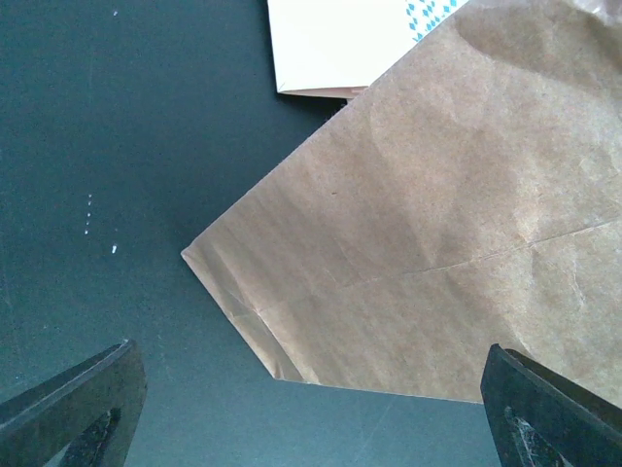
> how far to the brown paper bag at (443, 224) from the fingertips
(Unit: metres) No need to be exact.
0.06 metres.
